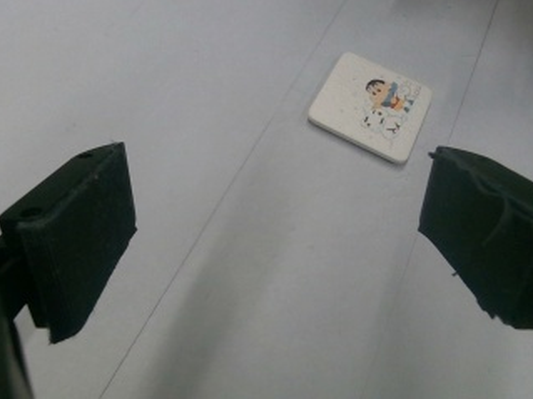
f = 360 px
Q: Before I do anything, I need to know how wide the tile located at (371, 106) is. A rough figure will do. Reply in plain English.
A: Maybe 6 cm.
